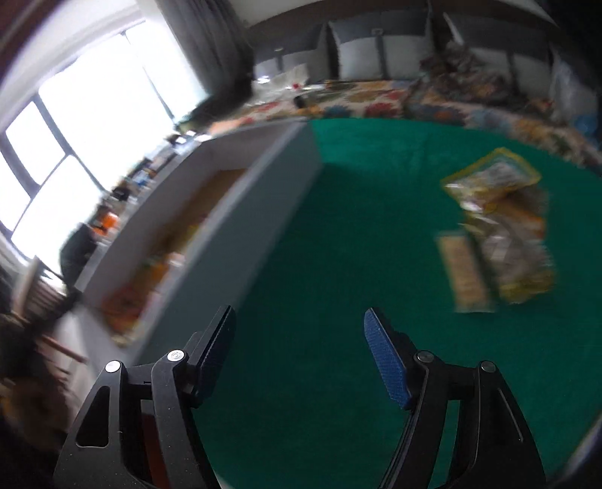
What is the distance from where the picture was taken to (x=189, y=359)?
6.9 cm

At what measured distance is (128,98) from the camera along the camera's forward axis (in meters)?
1.108

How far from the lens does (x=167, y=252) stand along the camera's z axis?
14.63 inches

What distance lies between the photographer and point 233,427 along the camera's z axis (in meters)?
0.168

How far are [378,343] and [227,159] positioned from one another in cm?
46.1

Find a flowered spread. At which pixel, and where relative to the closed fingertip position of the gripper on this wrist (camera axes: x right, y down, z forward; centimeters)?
(376, 99), offset (28.3, -57.5, 53.8)

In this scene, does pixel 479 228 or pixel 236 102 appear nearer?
pixel 479 228

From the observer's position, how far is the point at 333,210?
11.73 inches

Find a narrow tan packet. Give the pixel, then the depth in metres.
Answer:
(466, 274), 0.182 metres

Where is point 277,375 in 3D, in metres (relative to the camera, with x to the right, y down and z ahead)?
(-0.018, 0.118, 0.192)

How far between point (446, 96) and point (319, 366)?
0.882m

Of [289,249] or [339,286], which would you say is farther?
[289,249]

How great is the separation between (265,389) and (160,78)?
6.704 ft

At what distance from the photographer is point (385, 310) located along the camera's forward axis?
196mm

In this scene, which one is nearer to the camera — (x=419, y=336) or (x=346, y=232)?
(x=419, y=336)

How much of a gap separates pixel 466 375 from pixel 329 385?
0.452 ft

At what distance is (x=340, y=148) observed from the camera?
1.284 ft

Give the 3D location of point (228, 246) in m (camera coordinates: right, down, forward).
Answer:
(-0.073, -0.004, 0.238)

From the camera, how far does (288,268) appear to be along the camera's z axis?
264 millimetres
